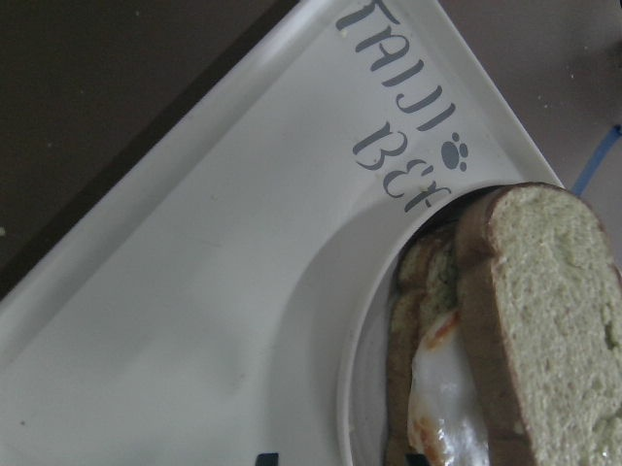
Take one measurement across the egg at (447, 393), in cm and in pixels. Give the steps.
Physical span ≈ 2.8 cm
Edge pixels: (408, 403), (474, 387)
Span in pixels = sqrt((474 - 408)^2 + (403 - 387)^2) = 68 px
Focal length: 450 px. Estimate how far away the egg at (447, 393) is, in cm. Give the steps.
Depth = focal length * physical span / span in pixels = 450 * 2.8 / 68 = 18.5 cm
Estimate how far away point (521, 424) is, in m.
0.171
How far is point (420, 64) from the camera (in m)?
0.231
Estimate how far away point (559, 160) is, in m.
0.286
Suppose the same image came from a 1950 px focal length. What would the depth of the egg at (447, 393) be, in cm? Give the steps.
Depth = focal length * physical span / span in pixels = 1950 * 2.8 / 68 = 80.3 cm
